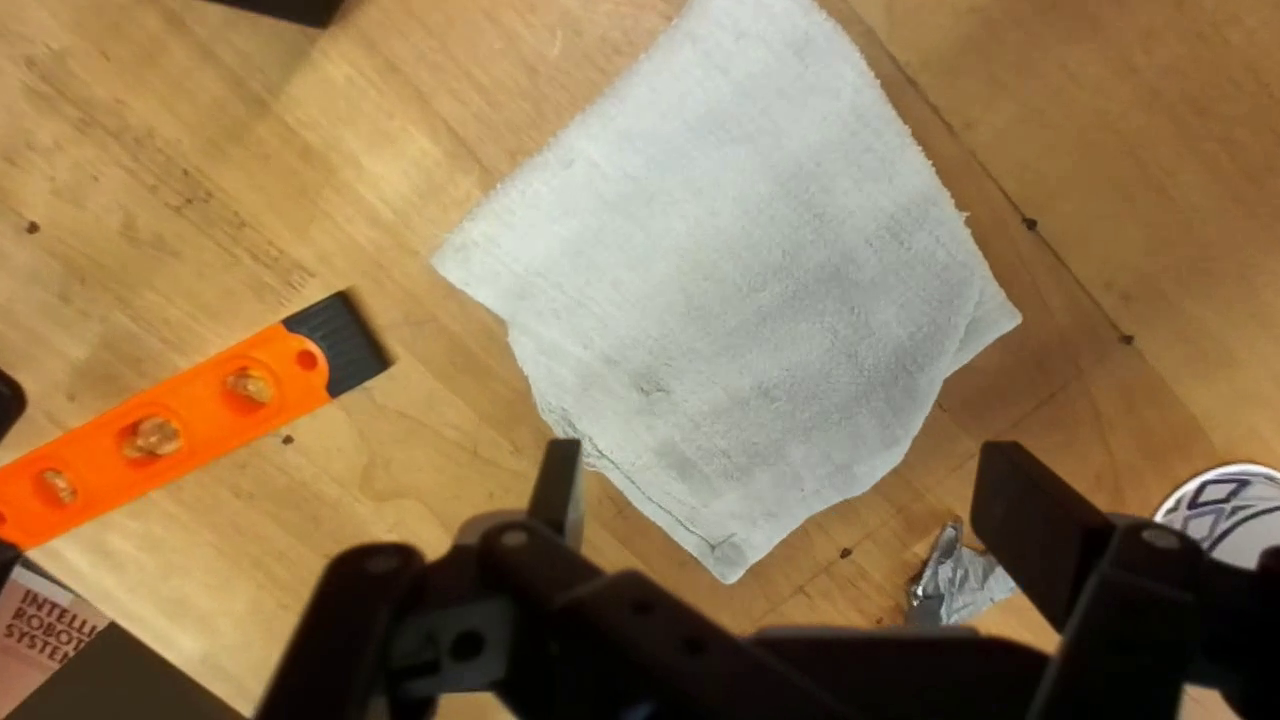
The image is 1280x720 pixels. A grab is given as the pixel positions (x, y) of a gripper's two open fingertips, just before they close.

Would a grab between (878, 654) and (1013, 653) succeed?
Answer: No

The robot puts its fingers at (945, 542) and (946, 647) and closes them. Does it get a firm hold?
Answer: No

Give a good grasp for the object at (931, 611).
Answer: [[870, 595], [1028, 577]]

